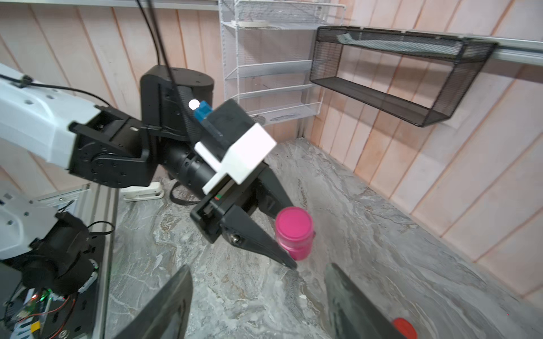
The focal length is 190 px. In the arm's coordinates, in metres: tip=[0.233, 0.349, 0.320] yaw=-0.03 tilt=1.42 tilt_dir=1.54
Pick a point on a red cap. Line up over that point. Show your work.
Red cap: pixel (405, 327)
Where the gripper would land: below the picture
Offset right in the picture ≈ 0.236 m
Offset up in the picture ≈ 0.065 m
Picture right, in the arm's axes = (cos(yaw), sin(yaw)) = (cos(-0.03), sin(-0.03)) = (1.000, -0.030)
Picture up, in the arm's axes = (-sin(yaw), cos(yaw)) = (0.030, 1.000)
Move = offset right * picture right + offset up * picture up = 0.236 * (1.000, -0.030) + 0.065 * (0.030, 1.000) = (0.238, 0.058) m
Target = tip + move = (0.233, 0.349) + (0.238, 0.058) = (0.471, 0.407) m
Distance to move = sqrt(0.238^2 + 0.058^2) = 0.245 m
Already lined up (within 0.02 m)? 0.245 >= 0.02, so no
